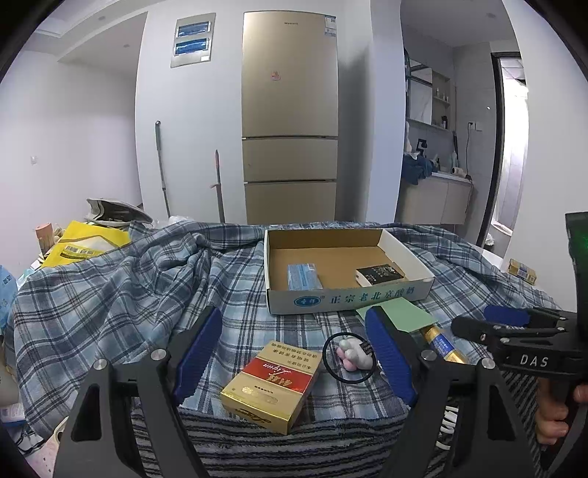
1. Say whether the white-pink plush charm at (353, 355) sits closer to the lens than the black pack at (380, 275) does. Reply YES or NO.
YES
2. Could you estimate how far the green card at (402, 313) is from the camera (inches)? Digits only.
9.2
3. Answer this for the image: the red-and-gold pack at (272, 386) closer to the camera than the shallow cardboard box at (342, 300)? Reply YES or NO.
YES
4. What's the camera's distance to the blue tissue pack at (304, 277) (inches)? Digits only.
12.0
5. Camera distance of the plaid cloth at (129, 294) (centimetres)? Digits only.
24.5
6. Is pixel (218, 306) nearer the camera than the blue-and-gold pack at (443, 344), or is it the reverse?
blue-and-gold pack at (443, 344)
